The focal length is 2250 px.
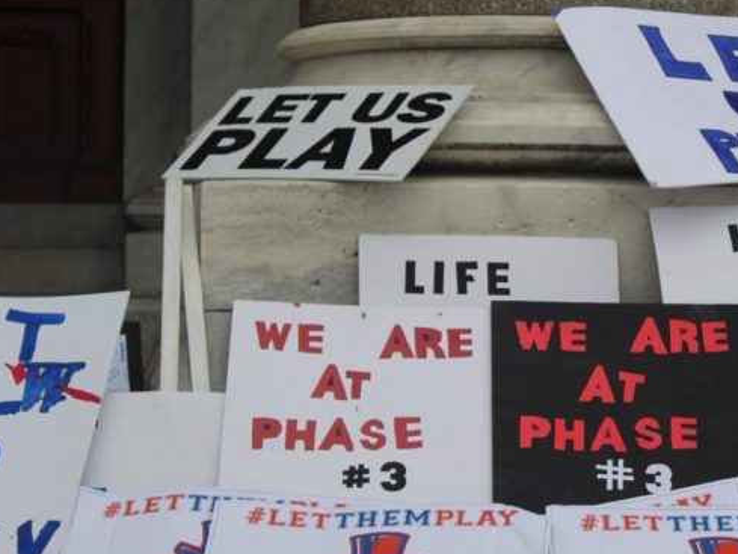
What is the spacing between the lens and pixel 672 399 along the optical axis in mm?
5303

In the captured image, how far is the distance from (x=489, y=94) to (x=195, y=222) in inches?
33.9

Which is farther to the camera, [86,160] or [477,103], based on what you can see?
[86,160]

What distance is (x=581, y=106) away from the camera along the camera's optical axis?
233 inches

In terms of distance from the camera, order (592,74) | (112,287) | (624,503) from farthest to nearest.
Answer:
(112,287) > (592,74) > (624,503)

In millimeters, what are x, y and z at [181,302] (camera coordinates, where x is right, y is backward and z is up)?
(-468, -5666, -64)

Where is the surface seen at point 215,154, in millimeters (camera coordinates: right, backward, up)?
(-400, -5865, 318)

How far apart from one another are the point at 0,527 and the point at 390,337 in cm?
100

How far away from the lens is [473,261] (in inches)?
222

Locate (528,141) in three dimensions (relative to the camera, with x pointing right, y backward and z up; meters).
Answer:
(0.41, -5.82, 0.35)

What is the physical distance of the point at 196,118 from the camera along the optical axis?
9880 mm

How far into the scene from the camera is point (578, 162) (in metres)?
5.85

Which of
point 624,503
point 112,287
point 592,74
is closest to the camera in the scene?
point 624,503

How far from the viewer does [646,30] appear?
233 inches

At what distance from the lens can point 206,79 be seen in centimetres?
988

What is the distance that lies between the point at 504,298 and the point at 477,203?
0.31 meters

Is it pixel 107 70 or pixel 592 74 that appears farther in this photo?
pixel 107 70

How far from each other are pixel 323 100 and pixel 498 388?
116cm

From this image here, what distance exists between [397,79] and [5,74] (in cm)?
464

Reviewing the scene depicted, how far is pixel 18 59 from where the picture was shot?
34.0 feet

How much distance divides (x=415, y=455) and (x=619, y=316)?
24.2 inches

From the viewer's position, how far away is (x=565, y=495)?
5.15 m
